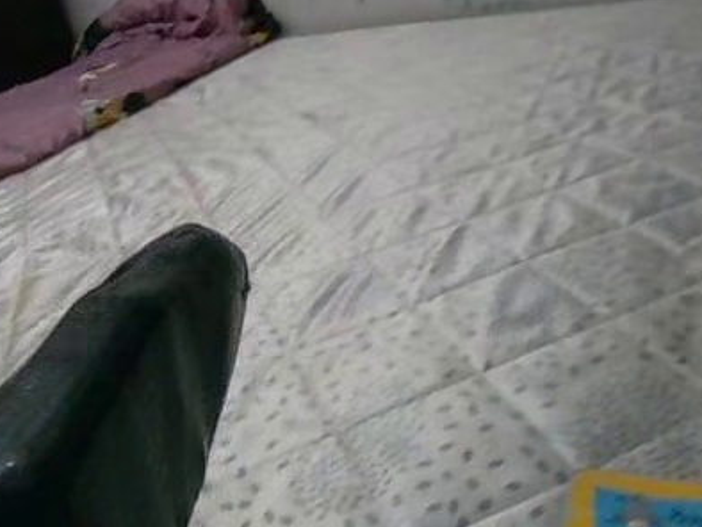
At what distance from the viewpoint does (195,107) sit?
47.47 inches

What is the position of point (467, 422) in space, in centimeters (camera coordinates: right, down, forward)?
(6.8, 9.2, 41.1)

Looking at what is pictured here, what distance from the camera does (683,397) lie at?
389 millimetres

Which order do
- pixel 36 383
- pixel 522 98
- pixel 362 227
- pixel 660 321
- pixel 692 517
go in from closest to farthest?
pixel 36 383, pixel 692 517, pixel 660 321, pixel 362 227, pixel 522 98

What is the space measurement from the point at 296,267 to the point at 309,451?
227 millimetres

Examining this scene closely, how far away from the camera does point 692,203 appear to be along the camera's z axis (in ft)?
1.877

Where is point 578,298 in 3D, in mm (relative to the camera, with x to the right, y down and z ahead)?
(160, 25, 491)

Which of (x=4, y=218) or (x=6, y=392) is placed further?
(x=4, y=218)

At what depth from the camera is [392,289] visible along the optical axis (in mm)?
559

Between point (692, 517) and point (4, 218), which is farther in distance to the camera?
point (4, 218)

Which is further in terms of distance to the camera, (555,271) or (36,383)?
(555,271)

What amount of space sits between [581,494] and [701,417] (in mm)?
85

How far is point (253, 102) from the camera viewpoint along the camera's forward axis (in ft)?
3.787

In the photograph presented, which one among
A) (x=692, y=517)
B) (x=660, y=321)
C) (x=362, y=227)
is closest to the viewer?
(x=692, y=517)

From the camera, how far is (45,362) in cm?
6.9

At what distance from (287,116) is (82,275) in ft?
1.392

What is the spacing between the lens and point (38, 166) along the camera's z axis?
1102 mm

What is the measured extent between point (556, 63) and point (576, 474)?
2.534ft

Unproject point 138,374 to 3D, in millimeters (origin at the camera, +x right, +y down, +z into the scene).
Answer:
(-20, 10, 70)

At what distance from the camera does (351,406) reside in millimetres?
448

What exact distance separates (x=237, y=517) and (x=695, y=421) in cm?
25.0

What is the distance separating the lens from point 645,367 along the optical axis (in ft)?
1.364

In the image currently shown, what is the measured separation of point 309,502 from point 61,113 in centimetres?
103.5
